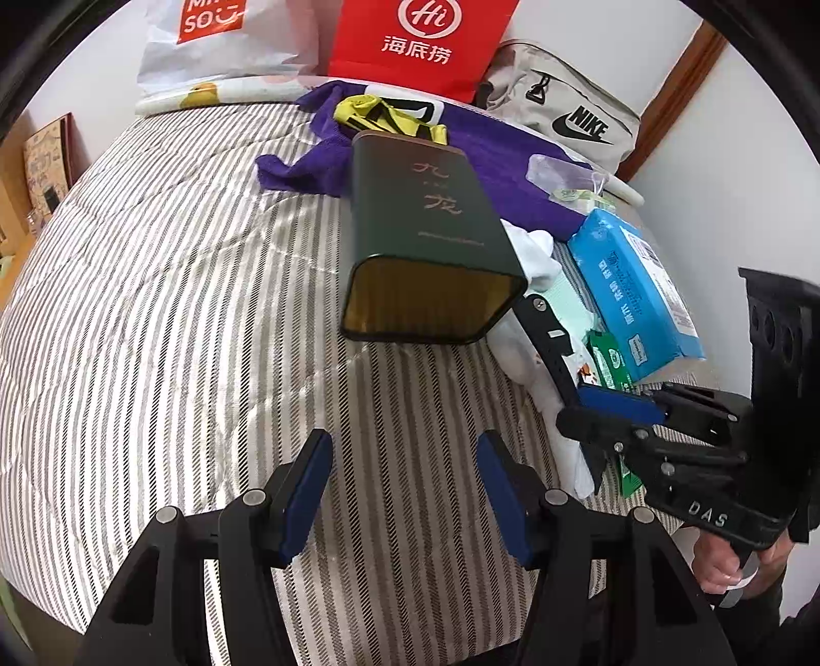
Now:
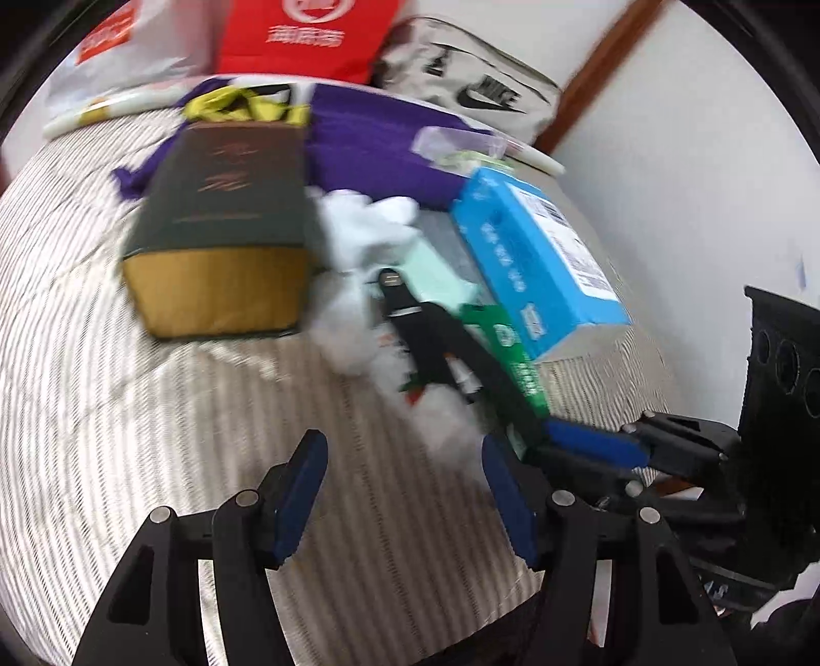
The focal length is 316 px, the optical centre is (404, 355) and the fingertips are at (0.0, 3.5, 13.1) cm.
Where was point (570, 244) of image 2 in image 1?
[665, 285]
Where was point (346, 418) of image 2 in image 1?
[513, 421]
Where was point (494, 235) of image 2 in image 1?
[609, 273]
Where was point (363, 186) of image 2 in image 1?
[508, 215]
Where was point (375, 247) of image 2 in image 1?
[537, 277]
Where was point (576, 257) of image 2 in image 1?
[671, 298]
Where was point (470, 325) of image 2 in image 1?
[593, 347]
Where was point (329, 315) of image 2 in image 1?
[500, 331]
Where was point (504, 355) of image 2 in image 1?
[615, 376]
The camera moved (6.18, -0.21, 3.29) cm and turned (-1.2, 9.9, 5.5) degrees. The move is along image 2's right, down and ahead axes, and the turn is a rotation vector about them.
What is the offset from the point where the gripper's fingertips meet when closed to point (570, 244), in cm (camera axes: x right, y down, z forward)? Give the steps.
Same point in image 1: (665, 285)
Lens distortion: too large to triangulate
Depth ≈ 20.6 cm
Right of the camera ≈ 12.6 cm
Down from the camera ≈ -8.5 cm
From the fingertips = (right, down, depth) − fingertips = (12.6, -8.5, 20.6) − (0.0, 3.5, 13.1) = (12.6, -12.0, 7.5) cm
Between the fingers? no
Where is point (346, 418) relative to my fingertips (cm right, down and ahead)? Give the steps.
Same point in image 1: (513, 421)
Lens distortion: too large to triangulate
Depth ≈ 14.5 cm
Right of the camera = (x − centre x) × depth ÷ focal length = (346 − 404) × 14.5 ÷ 316 = -2.7 cm
Down from the camera = (y − centre y) × depth ÷ focal length = (418 − 355) × 14.5 ÷ 316 = 2.9 cm
From the fingertips = (right, down, depth) − fingertips = (-2.7, 2.9, 14.5) − (0.0, 3.5, 13.1) = (-2.7, -0.6, 1.4) cm
Between the fingers? no
